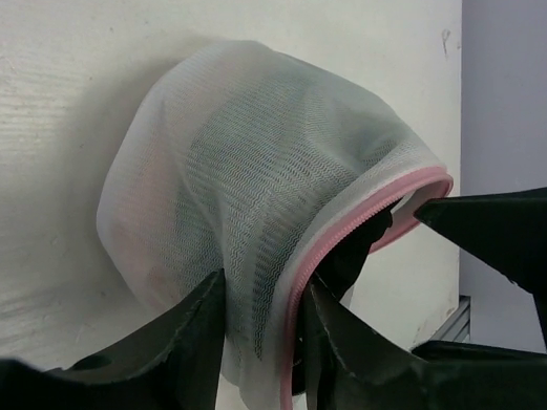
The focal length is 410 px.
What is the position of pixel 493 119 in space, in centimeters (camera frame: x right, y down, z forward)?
(38.5, -15.0, 69.3)

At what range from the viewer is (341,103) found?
164mm

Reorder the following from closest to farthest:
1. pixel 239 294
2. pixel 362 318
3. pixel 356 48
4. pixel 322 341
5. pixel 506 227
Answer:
pixel 322 341 < pixel 239 294 < pixel 506 227 < pixel 356 48 < pixel 362 318

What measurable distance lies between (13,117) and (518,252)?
0.232 metres

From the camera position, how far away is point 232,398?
0.274 m

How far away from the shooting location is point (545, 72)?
25.29 inches

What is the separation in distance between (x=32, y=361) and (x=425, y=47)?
0.546 m

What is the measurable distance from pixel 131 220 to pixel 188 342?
9.6 centimetres

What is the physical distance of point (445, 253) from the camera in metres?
0.637

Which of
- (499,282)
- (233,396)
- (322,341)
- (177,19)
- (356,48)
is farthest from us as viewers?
(499,282)

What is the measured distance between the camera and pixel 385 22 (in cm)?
43.8

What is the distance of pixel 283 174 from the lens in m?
0.139

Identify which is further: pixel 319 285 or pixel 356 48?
pixel 356 48

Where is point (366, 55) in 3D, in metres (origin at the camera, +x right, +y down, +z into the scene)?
(0.094, -0.150, 0.405)

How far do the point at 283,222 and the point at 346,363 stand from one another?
6.7 centimetres

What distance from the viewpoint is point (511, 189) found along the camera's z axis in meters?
0.689

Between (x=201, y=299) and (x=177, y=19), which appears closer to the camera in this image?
(x=201, y=299)

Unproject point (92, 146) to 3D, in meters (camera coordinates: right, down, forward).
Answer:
(-0.084, -0.028, 0.195)

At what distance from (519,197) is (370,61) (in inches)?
10.79

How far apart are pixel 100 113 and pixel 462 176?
0.687 meters

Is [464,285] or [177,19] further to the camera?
[464,285]

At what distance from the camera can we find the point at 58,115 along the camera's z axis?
18.3 centimetres

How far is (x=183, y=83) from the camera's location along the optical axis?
0.594ft
